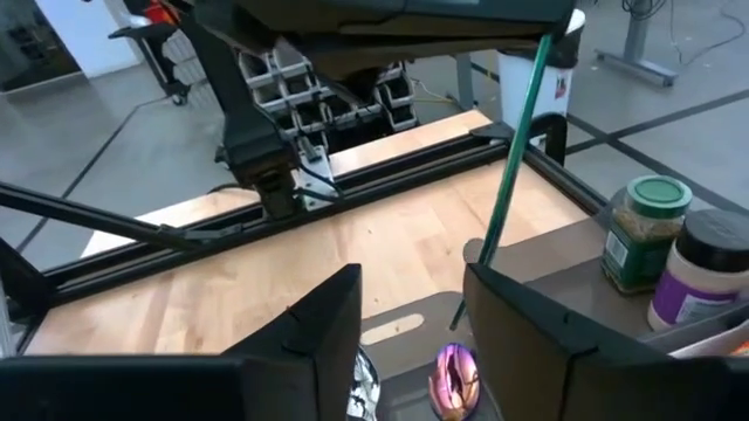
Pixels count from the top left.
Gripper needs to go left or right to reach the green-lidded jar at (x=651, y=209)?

Pretty sure it's right.

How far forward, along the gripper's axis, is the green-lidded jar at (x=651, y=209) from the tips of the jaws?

0.183 metres ahead.

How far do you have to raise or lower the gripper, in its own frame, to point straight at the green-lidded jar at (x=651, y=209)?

Shift 0.046 metres down.

